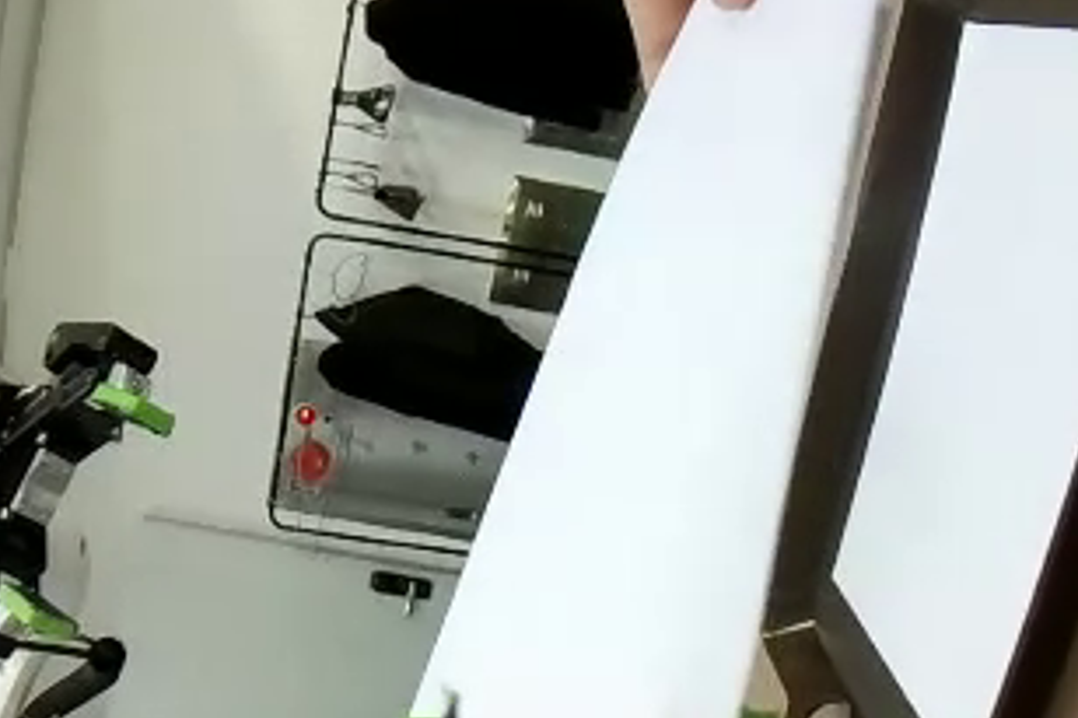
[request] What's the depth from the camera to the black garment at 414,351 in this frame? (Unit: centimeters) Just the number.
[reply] 420.6
